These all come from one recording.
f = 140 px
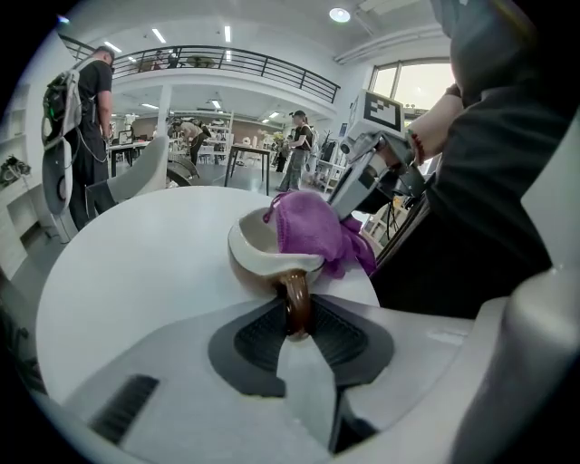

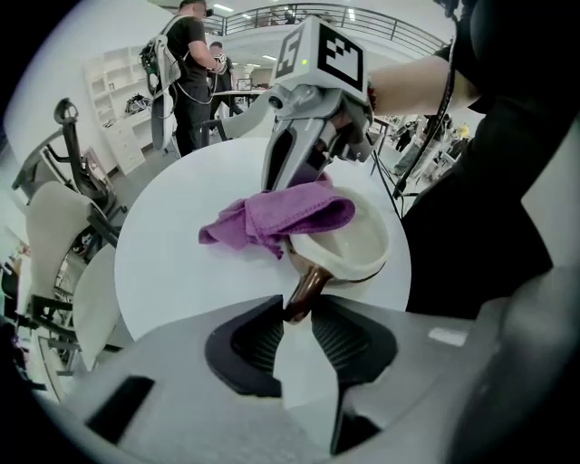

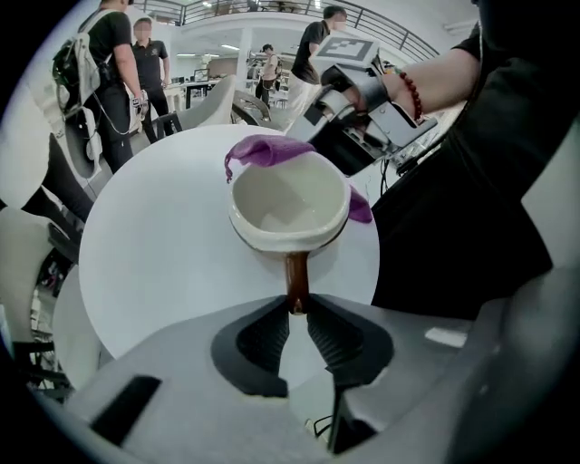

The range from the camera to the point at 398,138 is 102 mm.
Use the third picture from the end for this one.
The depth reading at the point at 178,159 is 1190 mm.
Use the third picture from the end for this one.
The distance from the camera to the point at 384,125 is 113 mm.
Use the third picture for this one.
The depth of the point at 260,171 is 121 mm.
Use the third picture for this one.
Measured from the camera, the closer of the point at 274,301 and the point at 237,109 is the point at 274,301.
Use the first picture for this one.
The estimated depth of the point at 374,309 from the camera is 66 mm.
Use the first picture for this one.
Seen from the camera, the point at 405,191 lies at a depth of 153 mm.
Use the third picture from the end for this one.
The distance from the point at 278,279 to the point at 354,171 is 153 mm.
